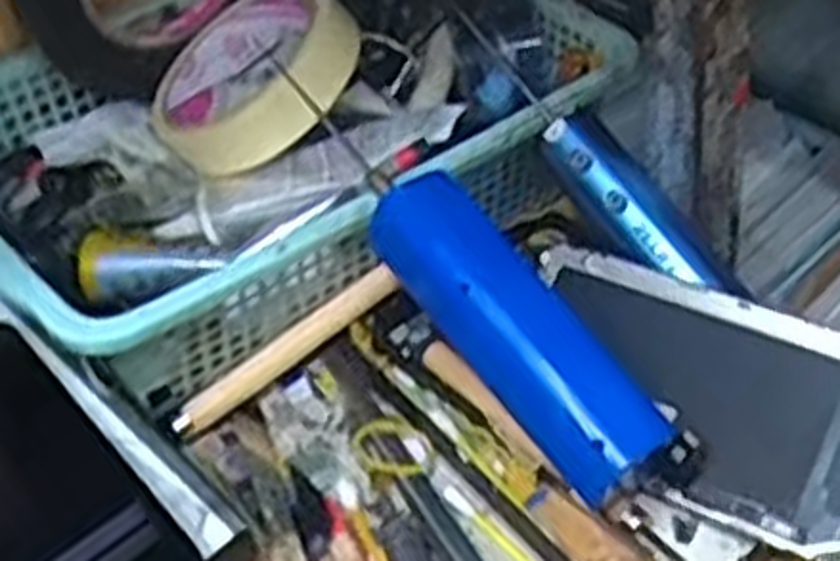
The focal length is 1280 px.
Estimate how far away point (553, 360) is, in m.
0.43
